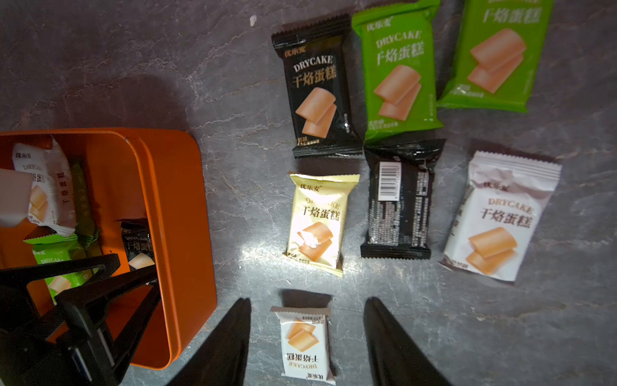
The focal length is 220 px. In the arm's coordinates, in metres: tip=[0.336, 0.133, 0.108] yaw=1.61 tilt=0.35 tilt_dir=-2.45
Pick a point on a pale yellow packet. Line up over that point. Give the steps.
Pale yellow packet: pixel (317, 220)
Spot straight below the gripper: (328, 236)
Error right in the image ≈ -0.010 m
Error up in the image ≈ 0.012 m
Image right, in the arm's axes = (cos(yaw), sin(yaw)) = (cos(1.61), sin(1.61)) = (-0.039, 0.999)
Image up, in the arm's axes = (-sin(yaw), cos(yaw)) = (-0.999, -0.039)
Move = error right * image right + error up * image up = -0.010 * (-0.039, 0.999) + 0.012 * (-0.999, -0.039) = (-0.012, -0.010) m
New position = tip + move = (0.336, 0.133) + (-0.012, -0.010) = (0.324, 0.123) m
Distance to move = sqrt((-0.012)^2 + (-0.010)^2) = 0.016 m
Lined up already (within 0.02 m)? 0.016 < 0.02, so yes
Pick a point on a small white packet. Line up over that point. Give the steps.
Small white packet: pixel (305, 347)
Spot straight below the gripper: (328, 236)
Error right in the image ≈ -0.019 m
Error up in the image ≈ -0.105 m
Image right, in the arm's axes = (cos(yaw), sin(yaw)) = (cos(1.61), sin(1.61)) = (-0.039, 0.999)
Image up, in the arm's axes = (-sin(yaw), cos(yaw)) = (-0.999, -0.039)
Move = error right * image right + error up * image up = -0.019 * (-0.039, 0.999) + (-0.105) * (-0.999, -0.039) = (0.106, -0.015) m
New position = tip + move = (0.336, 0.133) + (0.106, -0.015) = (0.442, 0.118) m
Distance to move = sqrt(0.106^2 + (-0.015)^2) = 0.107 m
Lined up already (within 0.02 m)? 0.107 >= 0.02, so no
